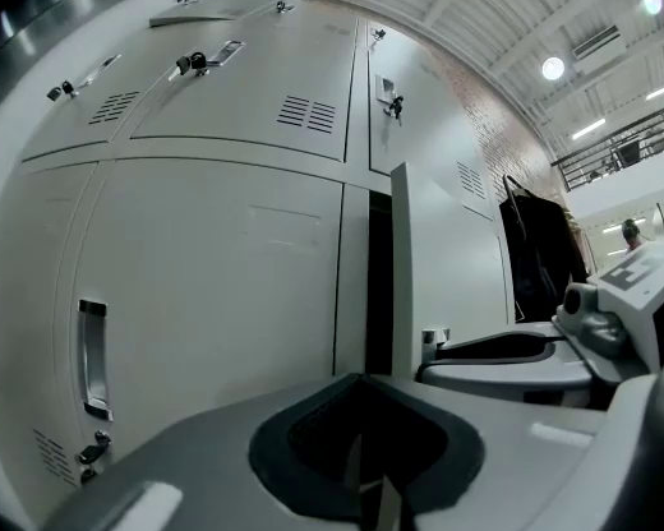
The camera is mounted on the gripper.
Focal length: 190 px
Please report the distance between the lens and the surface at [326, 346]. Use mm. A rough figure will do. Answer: Approx. 158mm.
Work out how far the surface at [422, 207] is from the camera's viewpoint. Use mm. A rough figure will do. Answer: Approx. 158mm.
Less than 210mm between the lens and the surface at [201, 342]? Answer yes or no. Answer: Yes.
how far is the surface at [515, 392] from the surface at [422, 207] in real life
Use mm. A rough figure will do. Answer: Approx. 152mm.
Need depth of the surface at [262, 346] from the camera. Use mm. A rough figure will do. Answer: Approx. 145mm.
